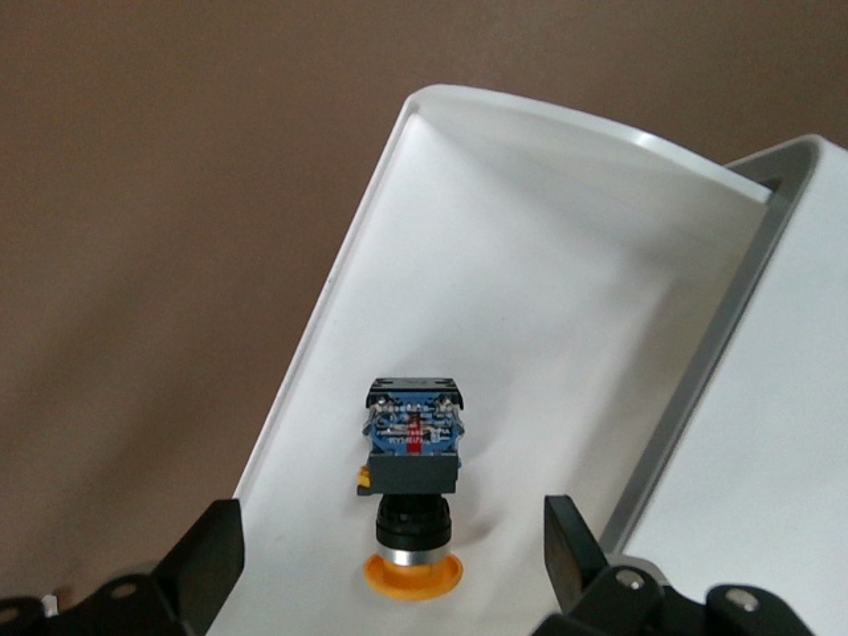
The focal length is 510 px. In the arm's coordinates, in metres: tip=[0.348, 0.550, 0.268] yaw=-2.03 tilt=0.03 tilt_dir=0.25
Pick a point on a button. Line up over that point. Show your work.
Button: at (412, 459)
Going straight down, the gripper lands at: (399, 471)
Gap right in the image ≈ 0.005 m
Gap up in the image ≈ 0.005 m
Image right, in the arm's axes = (cos(yaw), sin(yaw)) = (cos(-2.03), sin(-2.03)) = (-0.443, -0.896)
Image up, in the arm's axes = (-sin(yaw), cos(yaw)) = (0.896, -0.443)
Move = gap right × image right + gap up × image up = 0.005 × (-0.443, -0.896) + 0.005 × (0.896, -0.443) = (0.002, -0.007) m
Target = tip + move = (0.348, 0.550) + (0.002, -0.007) = (0.350, 0.543) m
Distance to move = √(0.002² + (-0.007)²) = 0.007 m
Already lined up (within 0.02 m)? 0.007 < 0.02, so yes
